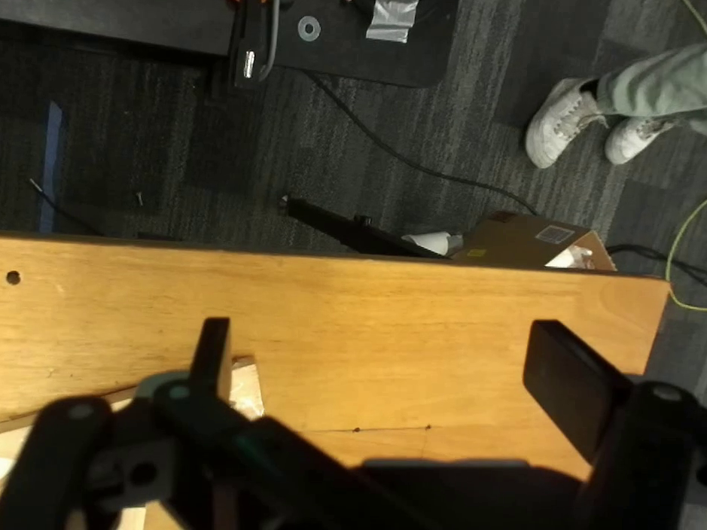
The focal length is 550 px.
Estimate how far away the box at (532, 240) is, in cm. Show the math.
Physical size ≈ 34.9 cm
Edge pixels: (464, 237), (604, 245)
Apparent size = √((604 - 464)² + (245 - 237)²) = 140 px
Depth = focal length · physical size / apparent size = 550 · 34.9 / 140 = 137.1 cm
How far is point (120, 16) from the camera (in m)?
0.400
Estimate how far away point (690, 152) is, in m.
1.621
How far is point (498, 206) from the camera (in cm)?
149.6
